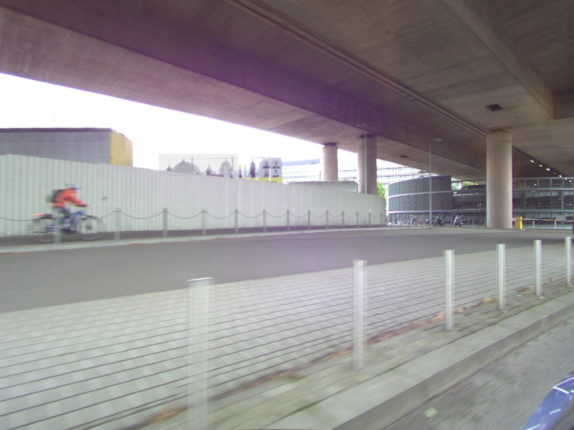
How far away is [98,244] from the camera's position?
30.9 feet

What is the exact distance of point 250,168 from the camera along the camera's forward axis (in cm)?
2299

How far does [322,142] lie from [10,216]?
32.8 m

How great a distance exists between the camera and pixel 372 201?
99.7 feet

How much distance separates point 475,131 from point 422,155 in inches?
267

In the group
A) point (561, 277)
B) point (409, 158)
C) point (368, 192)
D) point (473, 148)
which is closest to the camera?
point (561, 277)

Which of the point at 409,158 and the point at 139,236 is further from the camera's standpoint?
the point at 409,158

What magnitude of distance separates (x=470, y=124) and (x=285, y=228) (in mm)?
34420

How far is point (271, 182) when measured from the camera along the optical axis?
2051 centimetres

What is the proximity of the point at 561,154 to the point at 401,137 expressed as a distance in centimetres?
2345

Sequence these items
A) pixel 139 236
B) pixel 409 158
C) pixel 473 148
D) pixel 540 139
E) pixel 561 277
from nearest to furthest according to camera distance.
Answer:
pixel 561 277 → pixel 139 236 → pixel 540 139 → pixel 409 158 → pixel 473 148

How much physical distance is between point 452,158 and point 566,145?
1248 centimetres

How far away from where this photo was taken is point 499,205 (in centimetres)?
3274

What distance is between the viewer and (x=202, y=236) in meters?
11.9

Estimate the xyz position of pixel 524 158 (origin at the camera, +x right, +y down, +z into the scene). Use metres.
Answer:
(41.93, -9.67, 63.90)

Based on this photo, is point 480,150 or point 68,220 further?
point 480,150

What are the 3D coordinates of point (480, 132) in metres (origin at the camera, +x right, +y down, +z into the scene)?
(24.66, -10.14, 45.82)

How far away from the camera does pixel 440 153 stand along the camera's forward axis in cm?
4645

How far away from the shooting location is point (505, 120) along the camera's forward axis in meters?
31.4

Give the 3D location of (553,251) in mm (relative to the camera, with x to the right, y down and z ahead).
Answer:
(9209, 1221, 12584)

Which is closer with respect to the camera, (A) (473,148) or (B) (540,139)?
(B) (540,139)

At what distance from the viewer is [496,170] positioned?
108 feet

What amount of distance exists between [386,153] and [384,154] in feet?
2.58
